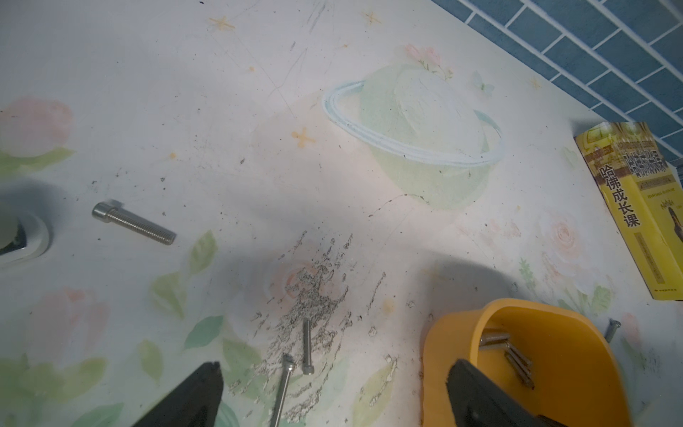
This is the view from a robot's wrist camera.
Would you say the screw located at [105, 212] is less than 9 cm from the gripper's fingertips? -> No
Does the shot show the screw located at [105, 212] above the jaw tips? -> Yes
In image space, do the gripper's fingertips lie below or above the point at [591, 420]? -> Above
